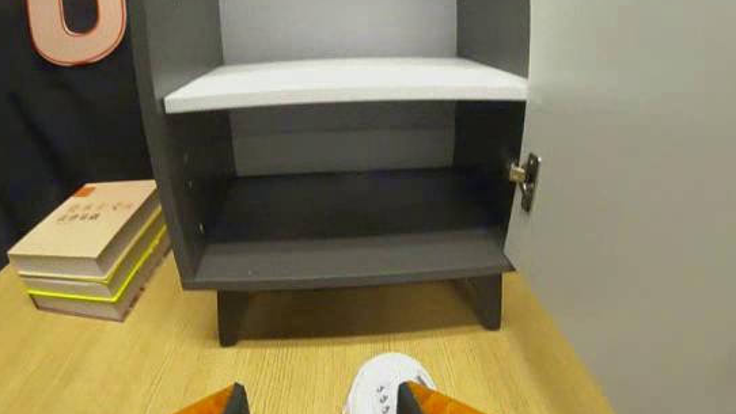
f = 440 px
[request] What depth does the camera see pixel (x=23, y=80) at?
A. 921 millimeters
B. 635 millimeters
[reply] B
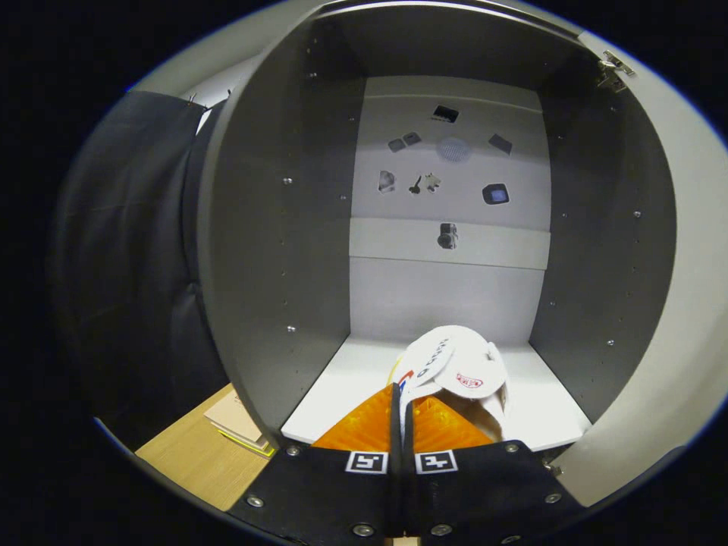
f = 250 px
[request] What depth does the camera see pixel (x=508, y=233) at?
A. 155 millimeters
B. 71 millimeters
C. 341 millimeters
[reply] C
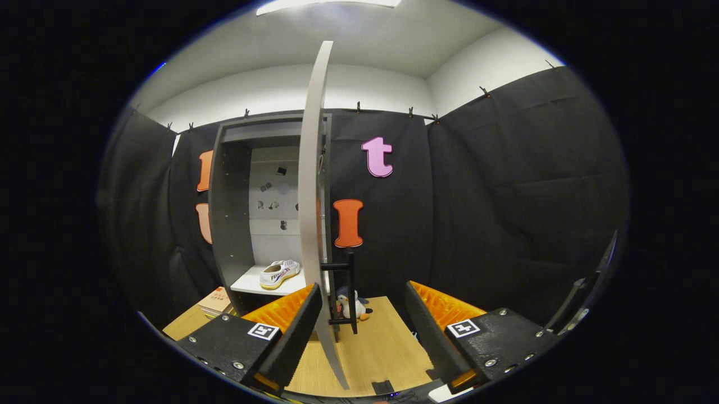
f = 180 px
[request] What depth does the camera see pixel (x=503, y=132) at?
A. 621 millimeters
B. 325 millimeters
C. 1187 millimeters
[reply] A
